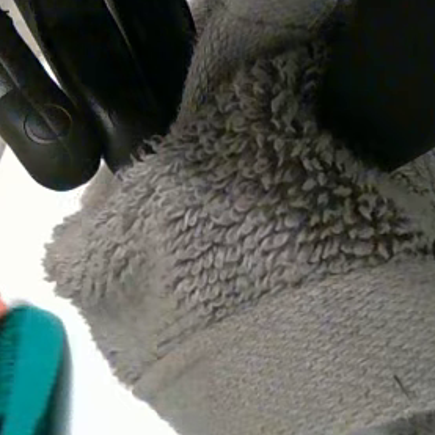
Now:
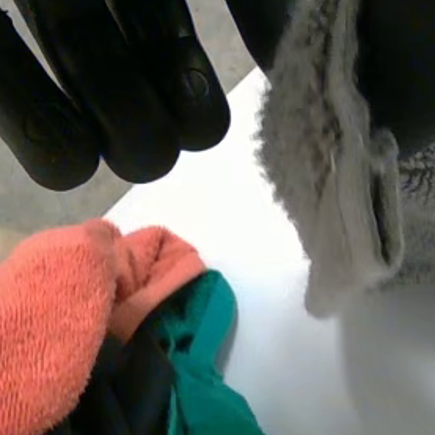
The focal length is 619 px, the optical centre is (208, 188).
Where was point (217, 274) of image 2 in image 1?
[25, 308]
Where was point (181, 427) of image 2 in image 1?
out of view
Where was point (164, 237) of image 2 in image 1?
out of view
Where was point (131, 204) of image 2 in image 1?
out of view
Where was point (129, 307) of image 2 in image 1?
out of view
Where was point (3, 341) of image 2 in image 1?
out of view
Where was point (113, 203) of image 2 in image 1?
out of view
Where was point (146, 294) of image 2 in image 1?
out of view
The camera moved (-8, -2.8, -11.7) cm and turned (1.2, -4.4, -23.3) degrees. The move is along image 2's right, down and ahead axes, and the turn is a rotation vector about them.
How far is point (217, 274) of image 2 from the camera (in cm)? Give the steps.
Match in image 1: (25, 308)
Lens distortion: small
Corrected for the turn = (25, 308) rotated by (-1.2, 4.4, 23.3) degrees = (40, 247)
Parallax in x = 40 - 217 = -177 px
Pixels from centre = 40 - 208 = -168 px
Depth = (focal length * move right - pixels from centre * move ahead) / parallax = (619 * (-8) - (-168) * (-11.7)) / (-177) = (-4952 - 1965.6) / (-177) = -6917.6 / (-177) = 39.1 cm
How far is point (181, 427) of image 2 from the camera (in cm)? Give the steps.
Match in image 1: out of view, so can't triangulate
Depth ≈ 30.3 cm
